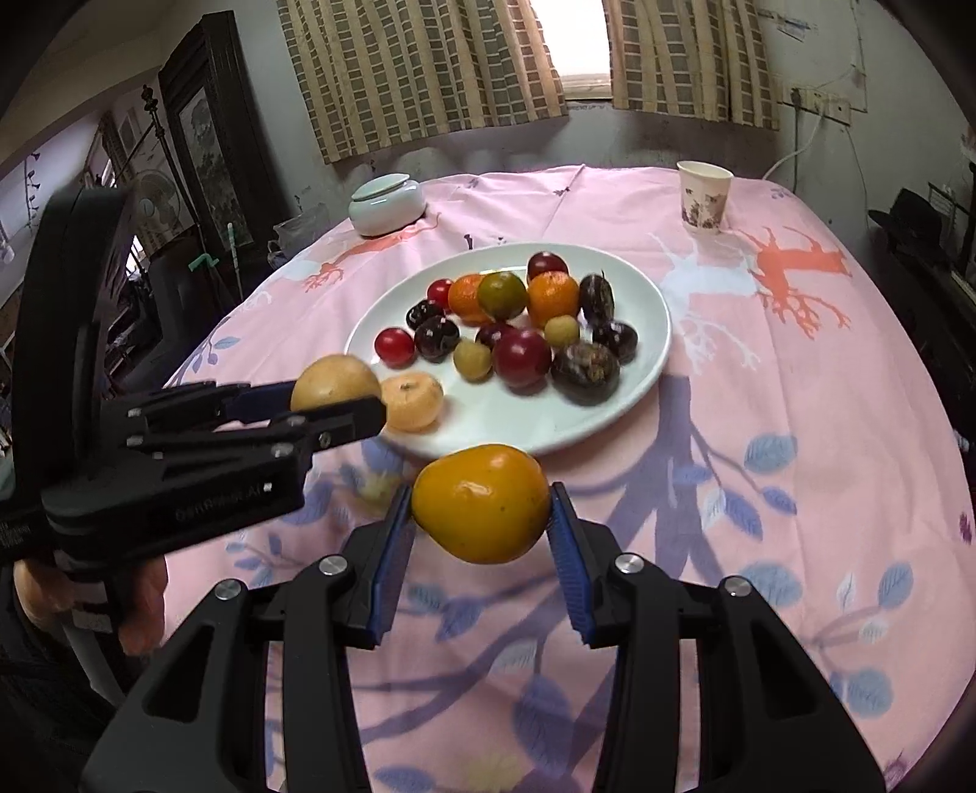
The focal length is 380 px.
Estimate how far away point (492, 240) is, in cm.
43.8
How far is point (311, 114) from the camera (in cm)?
100.6
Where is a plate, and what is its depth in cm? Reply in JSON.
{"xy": [540, 422], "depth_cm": 23.6}
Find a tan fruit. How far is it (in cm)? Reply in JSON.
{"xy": [337, 378], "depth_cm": 15.8}
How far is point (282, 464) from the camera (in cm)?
9.1
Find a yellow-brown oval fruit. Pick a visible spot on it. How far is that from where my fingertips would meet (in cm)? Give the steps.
Where the fingertips would meet: pixel (486, 502), depth ~ 12.9 cm
Yellow-brown oval fruit: pixel (482, 499), depth ~ 10.0 cm
Forward = object depth - fingertip depth = 10.0 - 12.9 = -2.9 cm
Right of the fingertips ~ -0.1 cm
Down from the fingertips ~ -0.9 cm
Total distance = sqrt(forward**2 + right**2 + down**2) = sqrt((-2.9)**2 + (-0.1)**2 + (-0.9)**2) = 3.0 cm
